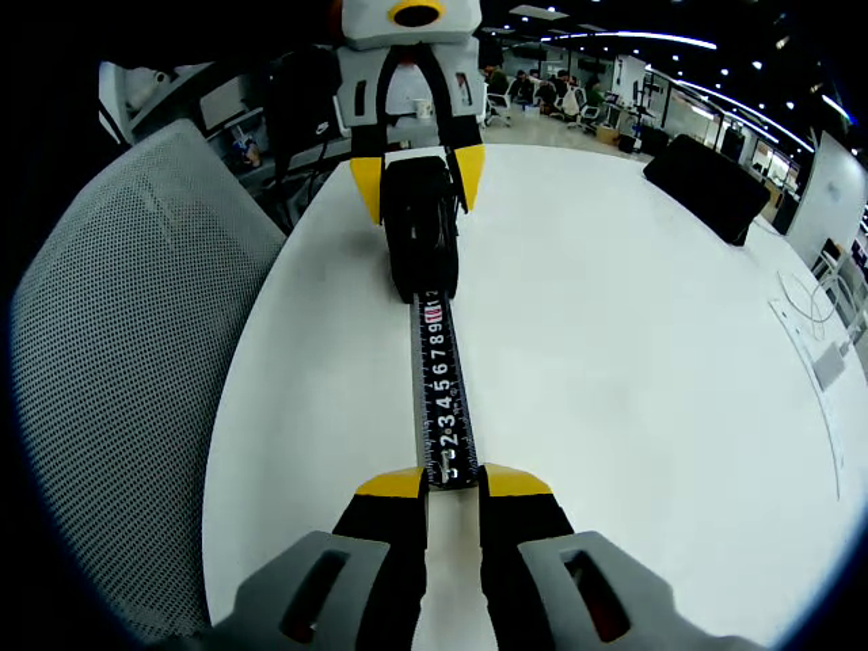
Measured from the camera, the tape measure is 0.14 m away.
